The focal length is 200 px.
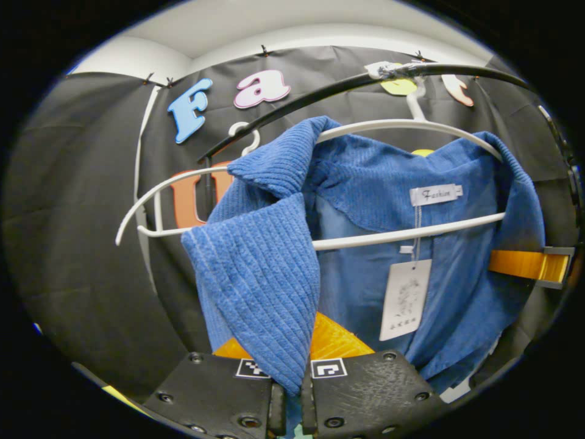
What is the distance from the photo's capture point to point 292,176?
9.6 cm

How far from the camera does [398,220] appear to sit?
13.4 centimetres

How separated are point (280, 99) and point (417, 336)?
78.1 cm

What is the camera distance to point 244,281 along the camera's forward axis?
0.068 metres

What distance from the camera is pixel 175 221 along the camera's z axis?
0.649m

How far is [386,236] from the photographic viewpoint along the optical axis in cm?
12.4

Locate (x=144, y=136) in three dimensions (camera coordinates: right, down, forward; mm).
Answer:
(-692, -444, 631)

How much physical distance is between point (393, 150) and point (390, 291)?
0.137 m

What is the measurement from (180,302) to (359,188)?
86.2 cm

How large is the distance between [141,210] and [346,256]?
0.854 metres

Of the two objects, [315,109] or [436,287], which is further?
[315,109]

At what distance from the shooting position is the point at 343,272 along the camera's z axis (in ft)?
0.468

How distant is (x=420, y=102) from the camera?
446 mm

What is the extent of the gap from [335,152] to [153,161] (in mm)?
830

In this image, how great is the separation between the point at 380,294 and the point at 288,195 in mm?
124

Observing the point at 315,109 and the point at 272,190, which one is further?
the point at 315,109

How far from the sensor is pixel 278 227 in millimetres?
85

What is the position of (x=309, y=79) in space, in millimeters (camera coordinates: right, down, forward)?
(64, -588, 543)

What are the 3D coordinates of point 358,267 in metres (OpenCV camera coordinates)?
(0.052, 0.043, 0.142)

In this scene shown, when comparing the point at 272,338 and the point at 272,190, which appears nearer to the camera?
the point at 272,338

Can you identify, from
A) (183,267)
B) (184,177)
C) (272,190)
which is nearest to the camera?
(272,190)

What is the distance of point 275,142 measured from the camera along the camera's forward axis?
0.113m

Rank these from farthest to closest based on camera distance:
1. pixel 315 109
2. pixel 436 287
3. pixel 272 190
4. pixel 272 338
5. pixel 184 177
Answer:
pixel 315 109, pixel 184 177, pixel 436 287, pixel 272 190, pixel 272 338
